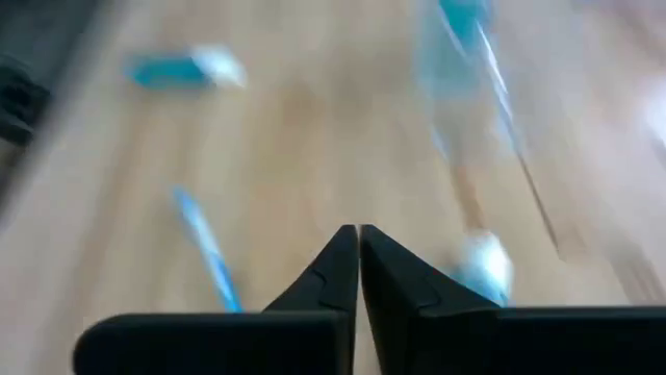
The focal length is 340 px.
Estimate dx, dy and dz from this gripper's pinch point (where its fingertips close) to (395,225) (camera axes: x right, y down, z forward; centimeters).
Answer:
(2.8, 0.6, 9.3)

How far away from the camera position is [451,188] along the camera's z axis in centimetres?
21.1

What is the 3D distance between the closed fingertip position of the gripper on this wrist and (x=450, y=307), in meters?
0.053

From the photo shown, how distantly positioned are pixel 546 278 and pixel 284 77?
9.17 inches

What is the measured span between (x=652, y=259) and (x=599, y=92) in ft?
0.404

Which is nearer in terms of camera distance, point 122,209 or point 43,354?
point 43,354

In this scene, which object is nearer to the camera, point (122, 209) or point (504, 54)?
point (122, 209)

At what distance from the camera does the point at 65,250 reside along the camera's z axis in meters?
0.222

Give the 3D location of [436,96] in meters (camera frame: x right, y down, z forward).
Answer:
(0.078, -0.065, 0.252)

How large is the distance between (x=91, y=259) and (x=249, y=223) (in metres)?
0.105

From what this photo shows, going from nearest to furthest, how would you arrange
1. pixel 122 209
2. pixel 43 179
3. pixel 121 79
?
pixel 122 209 < pixel 43 179 < pixel 121 79

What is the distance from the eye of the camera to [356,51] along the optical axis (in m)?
0.291

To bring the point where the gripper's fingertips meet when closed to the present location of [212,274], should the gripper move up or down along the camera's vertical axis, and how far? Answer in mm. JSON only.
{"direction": "down", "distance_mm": 34}

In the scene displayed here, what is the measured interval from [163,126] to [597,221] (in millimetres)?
304

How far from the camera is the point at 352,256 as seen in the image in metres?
0.081

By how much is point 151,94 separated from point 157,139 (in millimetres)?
57

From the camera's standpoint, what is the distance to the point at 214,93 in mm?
285

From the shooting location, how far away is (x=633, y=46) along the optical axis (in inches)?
10.04

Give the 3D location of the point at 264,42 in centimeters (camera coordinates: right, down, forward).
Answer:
(-6.2, -13.2, 31.5)

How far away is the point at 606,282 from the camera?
0.172m

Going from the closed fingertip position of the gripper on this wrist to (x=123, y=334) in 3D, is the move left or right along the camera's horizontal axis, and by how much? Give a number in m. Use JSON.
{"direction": "left", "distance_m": 0.032}

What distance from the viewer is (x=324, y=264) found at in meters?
0.077

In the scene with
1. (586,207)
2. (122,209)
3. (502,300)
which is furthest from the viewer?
(122,209)

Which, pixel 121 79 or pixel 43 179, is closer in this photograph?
pixel 43 179

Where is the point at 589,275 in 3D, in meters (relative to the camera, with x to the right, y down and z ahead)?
(0.134, 0.047, 0.174)

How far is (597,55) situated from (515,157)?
0.400 ft

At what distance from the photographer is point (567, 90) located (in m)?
0.241
